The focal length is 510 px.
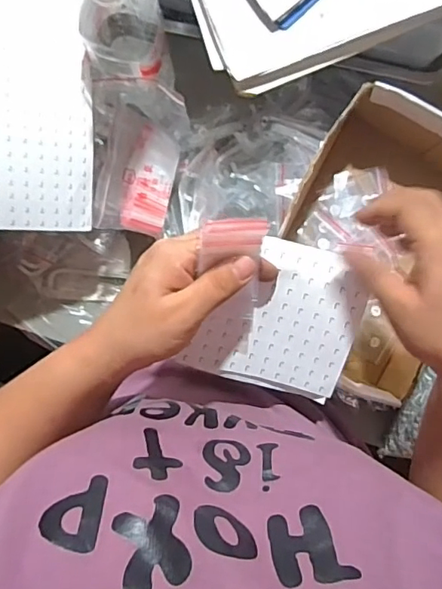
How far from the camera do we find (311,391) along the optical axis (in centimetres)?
39.0

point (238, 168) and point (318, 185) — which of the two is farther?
point (238, 168)

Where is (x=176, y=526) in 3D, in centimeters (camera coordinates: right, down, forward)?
(-2.0, 11.5, 24.9)

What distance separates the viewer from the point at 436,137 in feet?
1.456

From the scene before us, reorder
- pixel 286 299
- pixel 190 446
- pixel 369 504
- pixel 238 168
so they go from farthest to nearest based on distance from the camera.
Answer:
pixel 238 168
pixel 286 299
pixel 190 446
pixel 369 504

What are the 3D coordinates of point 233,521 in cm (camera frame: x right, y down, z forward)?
(0.8, 12.2, 26.6)

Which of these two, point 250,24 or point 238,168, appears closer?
point 250,24

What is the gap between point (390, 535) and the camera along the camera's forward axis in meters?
0.259

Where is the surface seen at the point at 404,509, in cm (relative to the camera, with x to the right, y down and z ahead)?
(10.5, 12.3, 27.3)

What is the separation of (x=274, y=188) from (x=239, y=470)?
27.9 centimetres

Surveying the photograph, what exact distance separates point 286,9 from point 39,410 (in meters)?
0.361

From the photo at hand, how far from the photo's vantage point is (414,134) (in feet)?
1.478

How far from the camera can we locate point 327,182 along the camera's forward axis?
47.3cm

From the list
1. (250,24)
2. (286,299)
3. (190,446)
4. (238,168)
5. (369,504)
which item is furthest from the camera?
(238,168)

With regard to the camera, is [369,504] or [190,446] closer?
[369,504]

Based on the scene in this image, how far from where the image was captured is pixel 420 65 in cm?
53.5

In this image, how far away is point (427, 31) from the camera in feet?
1.588

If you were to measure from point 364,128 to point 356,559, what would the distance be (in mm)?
361

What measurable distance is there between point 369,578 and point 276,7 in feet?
1.373

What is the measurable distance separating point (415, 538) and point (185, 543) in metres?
0.124

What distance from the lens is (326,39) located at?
427mm

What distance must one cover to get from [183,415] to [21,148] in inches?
10.94

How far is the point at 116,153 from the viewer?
50.0 cm
